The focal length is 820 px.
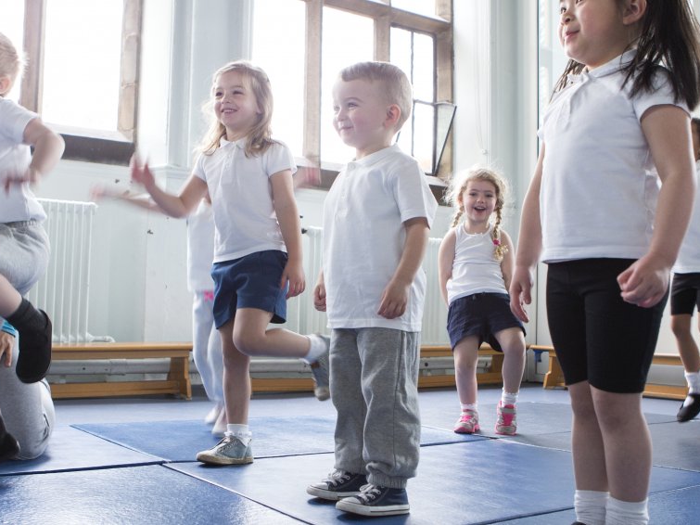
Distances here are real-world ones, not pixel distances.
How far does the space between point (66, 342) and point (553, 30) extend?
4156 millimetres

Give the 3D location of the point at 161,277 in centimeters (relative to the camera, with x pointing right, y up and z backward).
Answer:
(-108, -9, -469)

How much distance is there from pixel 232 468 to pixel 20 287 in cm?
72

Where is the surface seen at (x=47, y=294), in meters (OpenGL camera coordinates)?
(-1.60, -0.17, -4.30)

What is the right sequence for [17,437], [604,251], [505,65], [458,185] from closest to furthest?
1. [604,251]
2. [17,437]
3. [458,185]
4. [505,65]

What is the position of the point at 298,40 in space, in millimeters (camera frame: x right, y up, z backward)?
(-367, 1565, -5760)

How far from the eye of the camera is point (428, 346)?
535 cm

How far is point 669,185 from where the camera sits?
1.35 m

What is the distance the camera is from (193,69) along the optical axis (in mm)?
4777

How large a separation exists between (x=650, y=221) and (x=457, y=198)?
2.21m

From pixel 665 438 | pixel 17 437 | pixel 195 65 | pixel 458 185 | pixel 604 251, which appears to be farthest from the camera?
pixel 195 65

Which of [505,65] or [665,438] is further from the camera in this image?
[505,65]

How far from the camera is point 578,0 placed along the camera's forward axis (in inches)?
58.5

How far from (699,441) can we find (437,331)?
284 centimetres

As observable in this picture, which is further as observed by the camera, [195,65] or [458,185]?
[195,65]

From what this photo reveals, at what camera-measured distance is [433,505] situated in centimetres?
182

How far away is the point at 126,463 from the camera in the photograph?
218 cm

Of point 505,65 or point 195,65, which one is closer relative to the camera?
point 195,65

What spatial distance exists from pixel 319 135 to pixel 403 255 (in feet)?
13.3

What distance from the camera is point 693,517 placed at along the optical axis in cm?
176

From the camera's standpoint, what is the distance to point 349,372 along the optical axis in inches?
73.5

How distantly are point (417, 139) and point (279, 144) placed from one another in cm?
413

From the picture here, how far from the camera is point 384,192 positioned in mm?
1870
